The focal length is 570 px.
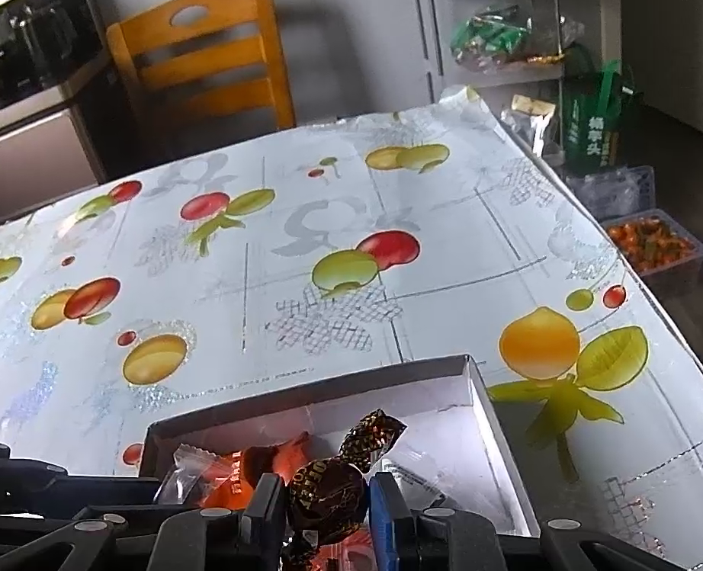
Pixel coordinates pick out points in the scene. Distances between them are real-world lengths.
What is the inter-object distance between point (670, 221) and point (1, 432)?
1.661 metres

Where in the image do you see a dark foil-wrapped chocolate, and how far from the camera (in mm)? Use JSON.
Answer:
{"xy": [329, 492], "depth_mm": 139}

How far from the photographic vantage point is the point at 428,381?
0.319 metres

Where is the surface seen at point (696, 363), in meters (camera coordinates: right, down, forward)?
(0.191, 0.037, 0.270)

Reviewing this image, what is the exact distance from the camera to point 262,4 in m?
1.257

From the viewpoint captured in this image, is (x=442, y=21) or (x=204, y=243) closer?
(x=204, y=243)

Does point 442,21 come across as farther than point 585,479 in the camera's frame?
Yes

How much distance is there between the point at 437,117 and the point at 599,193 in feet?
3.426

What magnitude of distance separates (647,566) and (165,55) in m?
1.541

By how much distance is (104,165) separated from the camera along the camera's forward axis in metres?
1.252

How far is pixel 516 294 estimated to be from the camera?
39.5 cm

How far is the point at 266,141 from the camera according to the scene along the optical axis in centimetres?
70.1

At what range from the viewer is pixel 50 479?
0.177 meters

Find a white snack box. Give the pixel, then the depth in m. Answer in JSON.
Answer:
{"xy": [501, 439], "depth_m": 0.267}

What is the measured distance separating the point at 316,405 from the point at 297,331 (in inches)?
3.93

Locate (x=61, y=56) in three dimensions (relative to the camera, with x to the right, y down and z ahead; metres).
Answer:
(-0.709, -0.595, 1.209)

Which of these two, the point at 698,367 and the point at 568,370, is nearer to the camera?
the point at 698,367

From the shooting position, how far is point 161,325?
0.450 metres

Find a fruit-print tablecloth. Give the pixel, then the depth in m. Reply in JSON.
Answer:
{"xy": [287, 256], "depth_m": 0.490}

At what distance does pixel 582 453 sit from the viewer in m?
0.285
